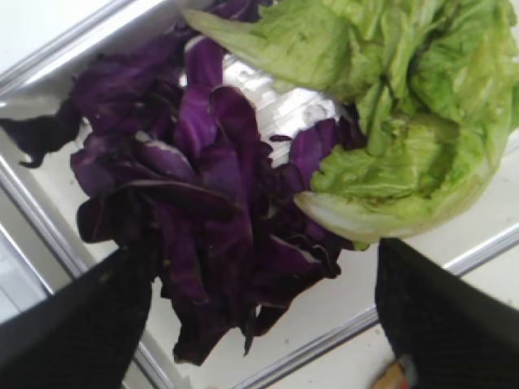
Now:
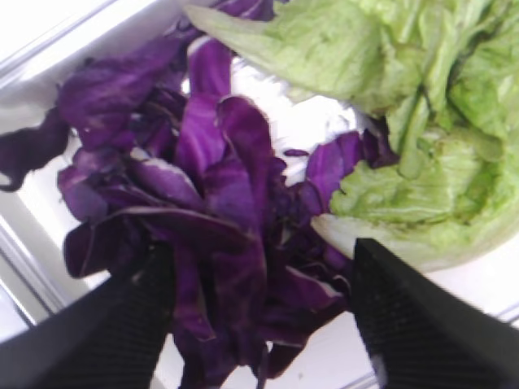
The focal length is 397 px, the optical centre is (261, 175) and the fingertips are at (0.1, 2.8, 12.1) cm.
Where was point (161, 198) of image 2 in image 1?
[161, 173]
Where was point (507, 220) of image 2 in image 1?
[463, 194]
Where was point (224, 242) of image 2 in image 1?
[215, 211]
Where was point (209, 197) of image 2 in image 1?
[203, 173]
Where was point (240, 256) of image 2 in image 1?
[229, 224]
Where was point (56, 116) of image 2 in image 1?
[70, 106]
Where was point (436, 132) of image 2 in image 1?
[402, 118]
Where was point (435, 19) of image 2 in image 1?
[394, 20]
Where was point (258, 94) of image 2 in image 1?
[246, 86]
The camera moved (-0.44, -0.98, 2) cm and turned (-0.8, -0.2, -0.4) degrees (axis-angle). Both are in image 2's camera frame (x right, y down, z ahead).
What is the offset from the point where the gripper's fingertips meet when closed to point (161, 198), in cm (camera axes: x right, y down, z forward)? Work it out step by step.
Same point in image 1: (161, 173)
Lens distortion: small
Without the rotation = (161, 173) rotated by (0.8, 0.2, 0.4) degrees = (162, 167)
Parallax in y = 167 − 198 = -31 px
Pixels from centre = 167 − 175 = -8 px
Depth = (focal length × move down − pixels from centre × move ahead) / parallax = (397 × (-0.98) − (-8) × 2) / (-31) = (-389.06 − (-16)) / (-31) = -373.06 / (-31) = 12.0 cm
Right of the camera = (x − centre x) × depth / focal length = (161 − 261) × 12.0 / 397 = -3.0 cm
Down from the camera = (y − centre y) × depth / focal length = (198 − 175) × 12.0 / 397 = 0.7 cm
From the fingertips = (right, down, depth) − fingertips = (-3.0, 0.7, 12.0) − (0.1, 2.8, 12.1) = (-3.1, -2.1, -0.1) cm
Would closing now pinch that exact spot? no
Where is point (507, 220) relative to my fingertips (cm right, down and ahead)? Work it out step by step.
Same point in image 1: (463, 194)
Lens distortion: small
Without the rotation = (463, 194) rotated by (0.8, 0.2, 0.4) degrees = (465, 190)
Parallax in x = 465 − 507 = -42 px
Pixels from centre = 465 − 261 = 204 px
Depth = (focal length × move right − pixels from centre × move ahead) / parallax = (397 × (-0.44) − 204 × 2) / (-42) = (-174.68 − 408) / (-42) = -582.68 / (-42) = 13.9 cm
Right of the camera = (x − centre x) × depth / focal length = (507 − 261) × 13.9 / 397 = 8.6 cm
Down from the camera = (y − centre y) × depth / focal length = (220 − 175) × 13.9 / 397 = 1.6 cm
From the fingertips = (right, down, depth) − fingertips = (8.6, 1.6, 13.9) − (0.1, 2.8, 12.1) = (8.5, -1.2, 1.8) cm
Would closing now pinch that exact spot? no
